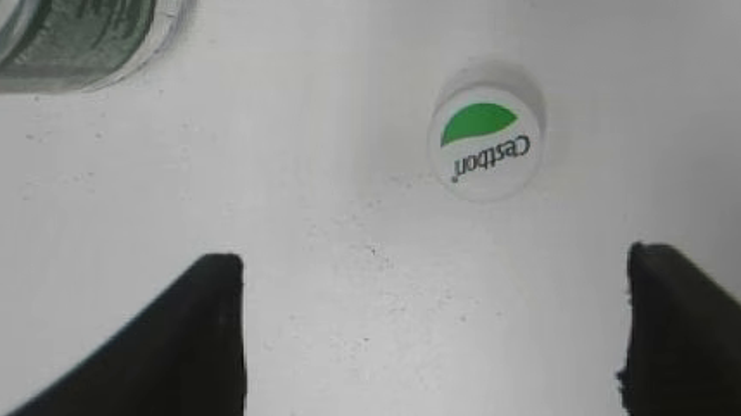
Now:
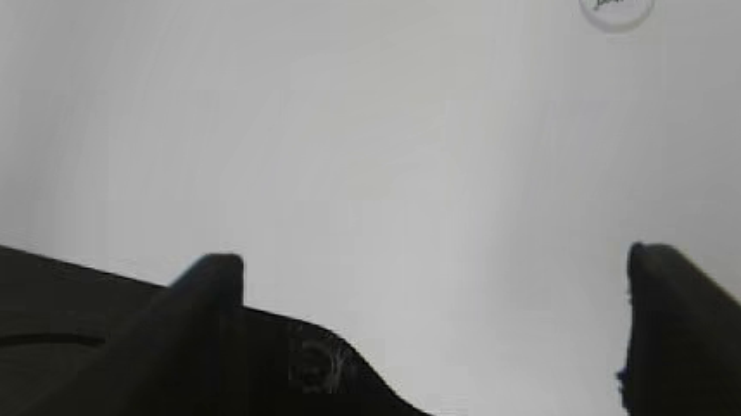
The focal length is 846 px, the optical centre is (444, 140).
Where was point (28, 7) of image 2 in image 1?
out of view
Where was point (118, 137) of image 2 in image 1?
out of view
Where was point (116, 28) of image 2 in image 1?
out of view
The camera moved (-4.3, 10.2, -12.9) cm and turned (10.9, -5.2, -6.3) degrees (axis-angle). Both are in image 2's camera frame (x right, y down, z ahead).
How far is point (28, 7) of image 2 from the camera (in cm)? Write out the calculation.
In image 1: out of view, so can't triangulate
Estimated depth ~ 40.0 cm
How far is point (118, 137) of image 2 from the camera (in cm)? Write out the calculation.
In image 1: out of view, so can't triangulate
Estimated depth ~ 38.7 cm
